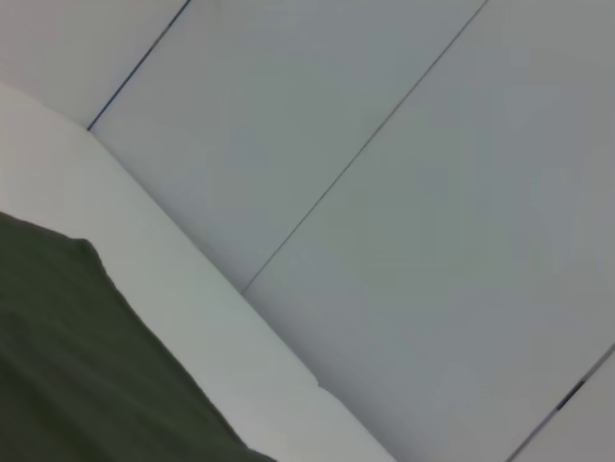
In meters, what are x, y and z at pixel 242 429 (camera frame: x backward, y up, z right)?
(-0.620, -0.160, -0.052)

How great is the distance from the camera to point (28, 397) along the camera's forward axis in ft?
1.373

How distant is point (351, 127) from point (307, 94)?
0.293ft

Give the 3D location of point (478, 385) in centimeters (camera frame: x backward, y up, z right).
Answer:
(-90.6, -17.9, 19.8)

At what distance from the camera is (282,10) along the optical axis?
3.744 feet

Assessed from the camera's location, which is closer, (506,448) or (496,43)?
(506,448)

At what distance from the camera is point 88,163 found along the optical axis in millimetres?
1031

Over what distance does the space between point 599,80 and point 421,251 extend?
0.289 m

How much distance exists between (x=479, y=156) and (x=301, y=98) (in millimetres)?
272

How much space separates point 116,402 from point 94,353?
49 millimetres

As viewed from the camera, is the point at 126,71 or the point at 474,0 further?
the point at 126,71

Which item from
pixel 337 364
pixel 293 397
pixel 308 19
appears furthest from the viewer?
pixel 308 19

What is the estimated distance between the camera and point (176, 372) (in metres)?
0.613

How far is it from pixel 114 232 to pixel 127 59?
0.452m

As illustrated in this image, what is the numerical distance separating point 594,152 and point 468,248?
0.588 feet

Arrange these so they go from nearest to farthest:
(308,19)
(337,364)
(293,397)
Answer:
(293,397), (337,364), (308,19)

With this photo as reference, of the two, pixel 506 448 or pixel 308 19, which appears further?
pixel 308 19

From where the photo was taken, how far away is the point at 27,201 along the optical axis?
0.714 metres

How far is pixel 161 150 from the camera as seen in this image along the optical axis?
1.172m

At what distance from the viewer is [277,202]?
42.32 inches

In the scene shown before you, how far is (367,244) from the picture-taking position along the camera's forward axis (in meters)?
1.006

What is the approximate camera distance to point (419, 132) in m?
1.014

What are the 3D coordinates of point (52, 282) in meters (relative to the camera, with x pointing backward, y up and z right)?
(-0.583, -0.039, -0.194)
